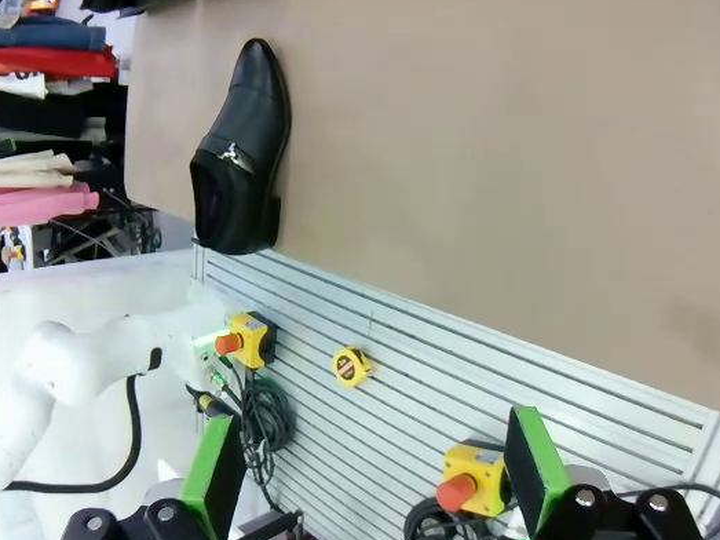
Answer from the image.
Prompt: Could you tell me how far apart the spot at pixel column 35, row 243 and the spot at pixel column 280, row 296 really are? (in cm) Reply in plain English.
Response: From the spot at pixel column 35, row 243 to the spot at pixel column 280, row 296 it is 305.3 centimeters.

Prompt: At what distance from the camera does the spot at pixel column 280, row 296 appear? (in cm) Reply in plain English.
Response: Measured from the camera, the spot at pixel column 280, row 296 is 87.5 centimeters away.

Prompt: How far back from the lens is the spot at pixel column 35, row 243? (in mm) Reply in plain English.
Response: From the viewpoint of this photo, the spot at pixel column 35, row 243 is 3017 millimeters away.

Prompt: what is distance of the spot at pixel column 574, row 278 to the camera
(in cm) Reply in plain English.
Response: Measured from the camera, the spot at pixel column 574, row 278 is 38.4 centimeters away.

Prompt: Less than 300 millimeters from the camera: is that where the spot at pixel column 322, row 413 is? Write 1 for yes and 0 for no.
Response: 0

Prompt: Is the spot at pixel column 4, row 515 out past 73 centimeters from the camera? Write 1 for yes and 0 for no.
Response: 1

